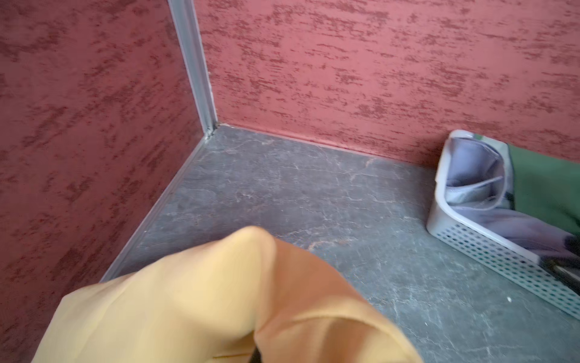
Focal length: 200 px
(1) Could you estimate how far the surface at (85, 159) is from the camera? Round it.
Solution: It's 30 cm away.
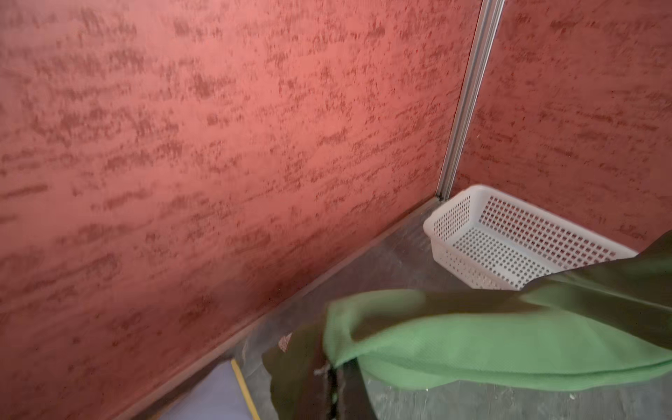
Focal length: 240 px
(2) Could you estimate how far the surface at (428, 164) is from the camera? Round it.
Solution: It's 71 cm away.
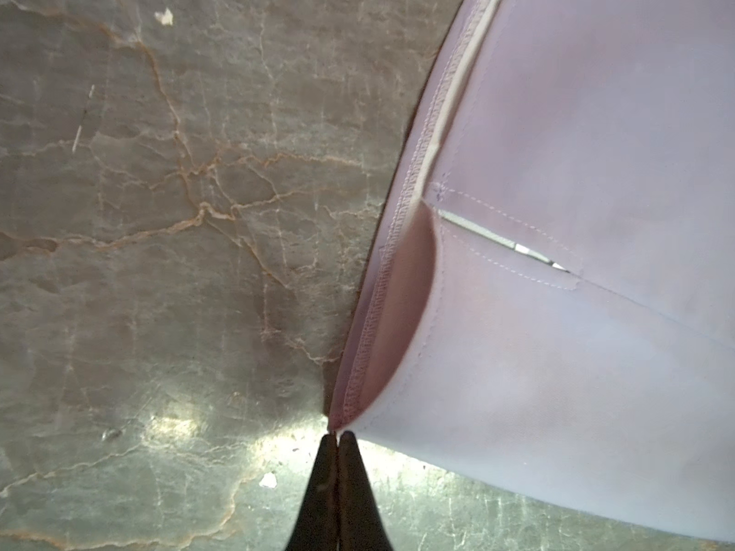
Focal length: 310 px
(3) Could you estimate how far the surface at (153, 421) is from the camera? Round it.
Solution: It's 12 cm away.
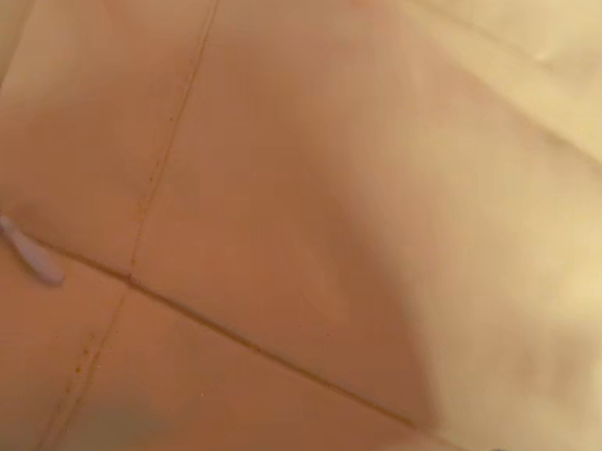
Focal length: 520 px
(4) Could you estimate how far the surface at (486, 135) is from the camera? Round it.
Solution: It's 14 cm away.
